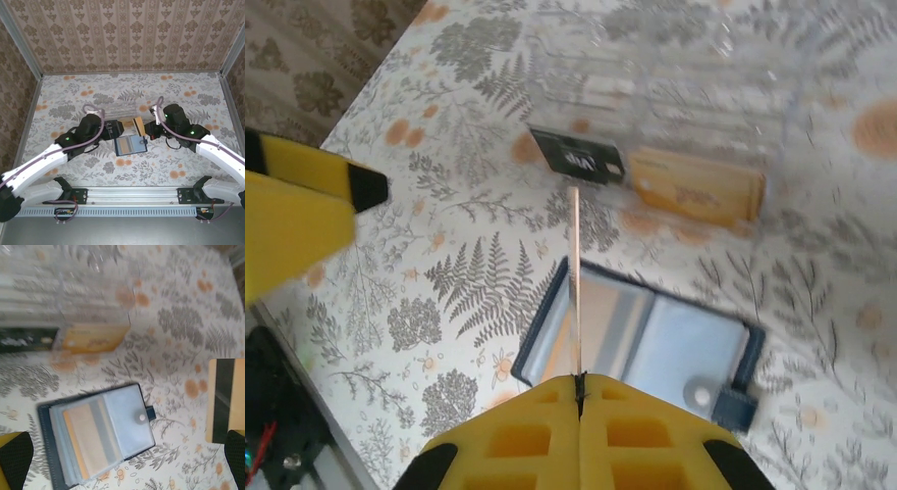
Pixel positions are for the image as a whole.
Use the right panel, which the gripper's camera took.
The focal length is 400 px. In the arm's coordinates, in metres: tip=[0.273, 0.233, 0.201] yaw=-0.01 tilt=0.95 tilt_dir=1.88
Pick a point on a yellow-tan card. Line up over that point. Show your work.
Yellow-tan card: pixel (693, 186)
Going straight down, the gripper lands at: (700, 417)
Gap right in the picture ≈ 0.023 m
Gap up in the picture ≈ 0.139 m
Picture right, in the arm's axes = (cos(yaw), sin(yaw)) = (cos(-0.01), sin(-0.01)) = (1.000, -0.010)
Picture up, in the arm's axes = (-sin(yaw), cos(yaw)) = (0.010, 1.000)
Move = gap right · picture right + gap up · picture up = 0.023 · (1.000, -0.010) + 0.139 · (0.010, 1.000) = (0.024, 0.139) m
New position = tip + move = (0.273, 0.233) + (0.024, 0.139) = (0.297, 0.372) m
Length of the move = √(0.024² + 0.139²) = 0.141 m
Lined up before the move (within 0.02 m)? 0.141 ≥ 0.02, so no
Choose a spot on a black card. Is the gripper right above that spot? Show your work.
Black card: pixel (576, 155)
Going straight down, the gripper lands at: (700, 417)
Gap right in the picture ≈ -0.062 m
Gap up in the picture ≈ 0.195 m
Picture right, in the arm's axes = (cos(yaw), sin(yaw)) = (cos(-0.01), sin(-0.01)) = (1.000, -0.010)
Picture up, in the arm's axes = (-sin(yaw), cos(yaw)) = (0.010, 1.000)
Move = gap right · picture right + gap up · picture up = -0.062 · (1.000, -0.010) + 0.195 · (0.010, 1.000) = (-0.060, 0.196) m
New position = tip + move = (0.273, 0.233) + (-0.060, 0.196) = (0.213, 0.429) m
Length of the move = √((-0.060)² + 0.196²) = 0.205 m
Lined up (within 0.02 m)? 0.205 ≥ 0.02, so no
